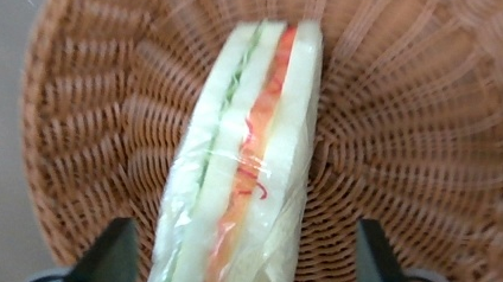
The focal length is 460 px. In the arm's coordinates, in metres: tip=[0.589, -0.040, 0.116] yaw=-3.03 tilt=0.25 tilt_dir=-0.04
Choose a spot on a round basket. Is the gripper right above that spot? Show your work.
Round basket: pixel (476, 121)
Going straight down, the gripper lands at: (257, 220)
Offset right in the picture ≈ 0.090 m
Offset up in the picture ≈ 0.023 m
Picture right, in the arm's axes = (cos(yaw), sin(yaw)) = (cos(-3.03), sin(-3.03)) = (-0.994, -0.111)
Picture up, in the arm's axes = (-sin(yaw), cos(yaw)) = (0.111, -0.994)
Move = offset right × picture right + offset up × picture up = 0.090 × (-0.994, -0.111) + 0.023 × (0.111, -0.994) = (-0.087, -0.033) m
Target = tip + move = (0.589, -0.040) + (-0.087, -0.033) = (0.502, -0.073) m
Length of the move = √((-0.087)² + (-0.033)²) = 0.093 m
Lined up (within 0.02 m)? 0.093 ≥ 0.02, so no
